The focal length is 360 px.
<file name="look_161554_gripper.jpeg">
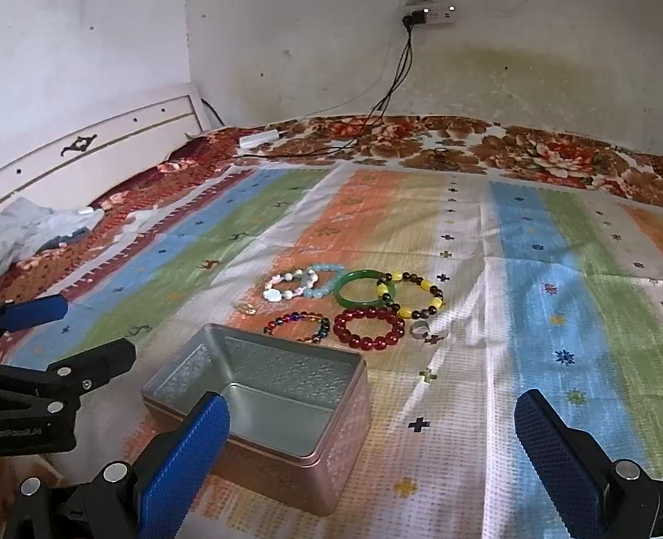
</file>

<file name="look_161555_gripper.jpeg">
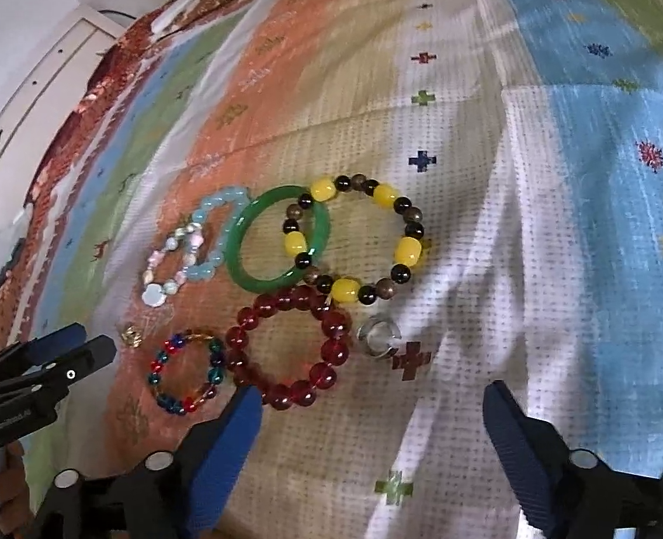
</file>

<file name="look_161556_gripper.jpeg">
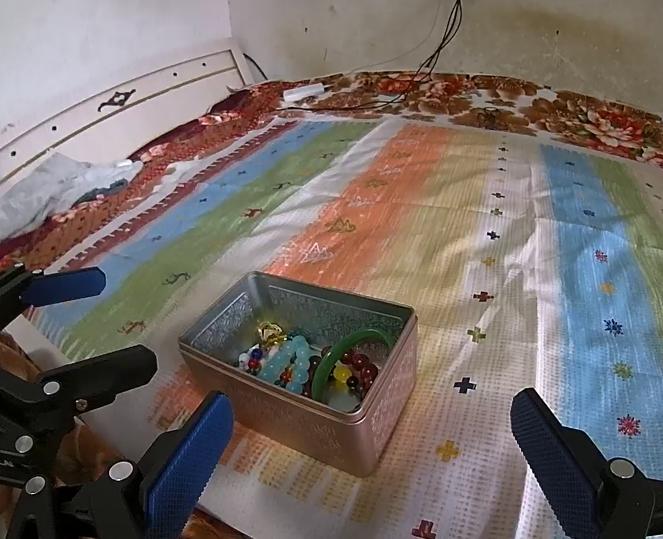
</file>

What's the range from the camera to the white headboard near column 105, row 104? The depth is 86.3 cm.
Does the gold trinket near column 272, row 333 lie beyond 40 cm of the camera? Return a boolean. false
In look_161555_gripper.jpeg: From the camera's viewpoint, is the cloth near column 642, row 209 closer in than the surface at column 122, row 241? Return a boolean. true
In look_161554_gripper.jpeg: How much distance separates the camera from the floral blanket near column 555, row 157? About 83.0 cm from the camera.
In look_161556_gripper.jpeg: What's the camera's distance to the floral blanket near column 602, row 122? Estimated at 70.8 cm.
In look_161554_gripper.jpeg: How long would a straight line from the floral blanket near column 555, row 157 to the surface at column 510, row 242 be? 55.8 cm
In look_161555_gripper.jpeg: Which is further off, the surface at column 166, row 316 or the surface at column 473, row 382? the surface at column 166, row 316
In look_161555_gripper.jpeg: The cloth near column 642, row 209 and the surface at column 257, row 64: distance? Straight line: 39.2 cm.
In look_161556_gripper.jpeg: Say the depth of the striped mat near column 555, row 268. Somewhere near 33.6 cm.
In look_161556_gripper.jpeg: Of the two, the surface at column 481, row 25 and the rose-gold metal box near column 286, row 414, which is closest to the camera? the rose-gold metal box near column 286, row 414
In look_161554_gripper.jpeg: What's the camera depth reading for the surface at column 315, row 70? Its depth is about 113.7 cm.
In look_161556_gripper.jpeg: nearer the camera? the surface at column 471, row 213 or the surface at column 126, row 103 That's the surface at column 471, row 213.
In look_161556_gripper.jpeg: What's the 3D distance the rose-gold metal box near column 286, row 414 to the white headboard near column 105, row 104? That's roughly 113.1 cm.
